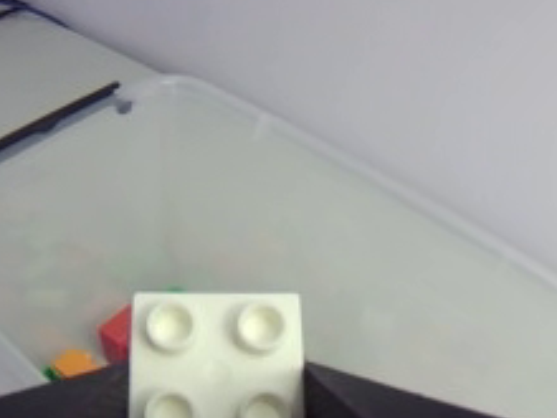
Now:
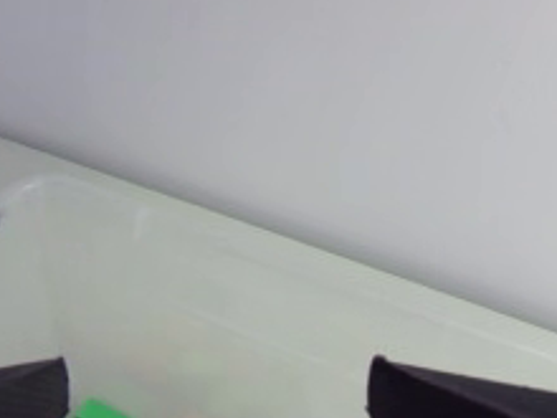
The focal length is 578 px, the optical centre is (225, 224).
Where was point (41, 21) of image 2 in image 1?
out of view
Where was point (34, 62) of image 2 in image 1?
out of view
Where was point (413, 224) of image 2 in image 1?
[489, 190]
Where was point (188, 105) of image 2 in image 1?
[300, 45]
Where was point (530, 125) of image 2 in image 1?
out of view
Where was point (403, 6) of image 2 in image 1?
out of view
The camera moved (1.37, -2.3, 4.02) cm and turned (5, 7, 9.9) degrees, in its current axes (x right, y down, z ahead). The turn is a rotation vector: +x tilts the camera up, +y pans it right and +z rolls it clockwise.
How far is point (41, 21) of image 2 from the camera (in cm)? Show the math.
In image 1: out of view, so can't triangulate
Depth by eye ~ 55.8 cm
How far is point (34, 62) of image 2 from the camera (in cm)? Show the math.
In image 1: out of view, so can't triangulate
Depth by eye ~ 59.4 cm
